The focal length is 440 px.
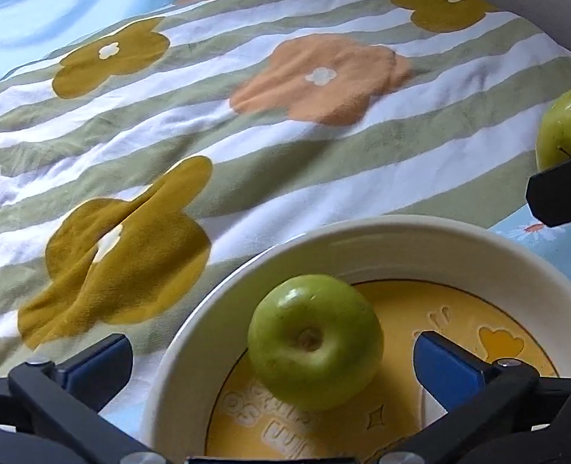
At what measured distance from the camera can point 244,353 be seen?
0.193 m

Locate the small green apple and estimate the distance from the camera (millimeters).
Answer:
(315,340), 145 millimeters

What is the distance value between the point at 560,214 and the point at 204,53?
76.0cm

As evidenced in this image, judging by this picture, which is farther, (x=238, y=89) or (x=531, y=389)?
(x=238, y=89)

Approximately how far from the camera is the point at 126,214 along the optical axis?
1.734 feet

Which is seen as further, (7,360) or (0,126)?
(0,126)

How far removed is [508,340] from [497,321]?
11 mm

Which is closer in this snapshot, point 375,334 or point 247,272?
point 375,334

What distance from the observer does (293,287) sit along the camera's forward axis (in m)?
0.152

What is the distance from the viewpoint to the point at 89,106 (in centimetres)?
71.1

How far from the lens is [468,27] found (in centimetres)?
69.7

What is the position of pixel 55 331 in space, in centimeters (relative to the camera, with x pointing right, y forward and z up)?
(-24.6, 41.5, -10.6)

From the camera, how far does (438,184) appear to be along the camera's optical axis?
49.1 centimetres

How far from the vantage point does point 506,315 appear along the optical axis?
0.186 meters

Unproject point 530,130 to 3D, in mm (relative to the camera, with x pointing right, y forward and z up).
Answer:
(325, 505, 134)

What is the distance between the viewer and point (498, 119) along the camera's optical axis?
0.535 meters

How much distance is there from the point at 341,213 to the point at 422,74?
30.9cm

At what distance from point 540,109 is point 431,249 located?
473mm
